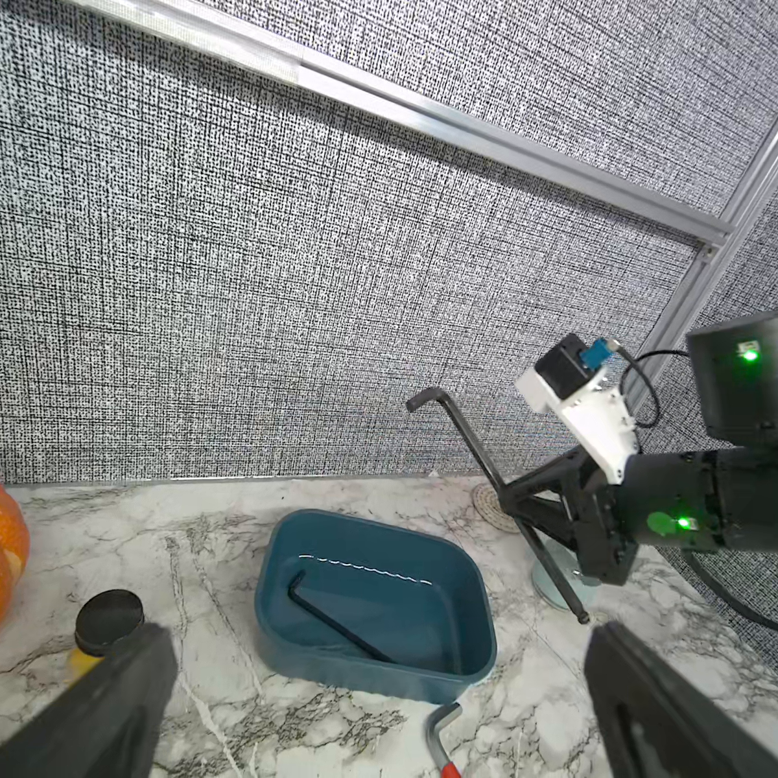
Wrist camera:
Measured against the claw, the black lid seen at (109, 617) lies left.
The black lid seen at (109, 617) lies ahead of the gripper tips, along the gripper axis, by 149 millimetres.
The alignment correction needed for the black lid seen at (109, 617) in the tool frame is 188 millimetres left and 186 millimetres down.
